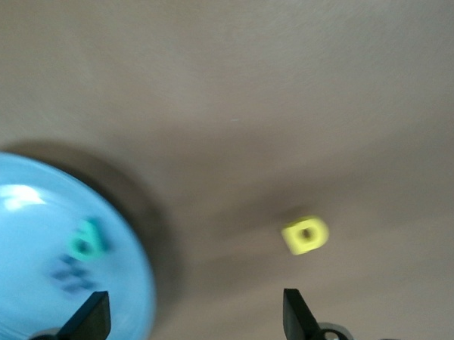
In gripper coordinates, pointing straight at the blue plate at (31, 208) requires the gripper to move up.
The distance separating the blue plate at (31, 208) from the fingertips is 147 millimeters.
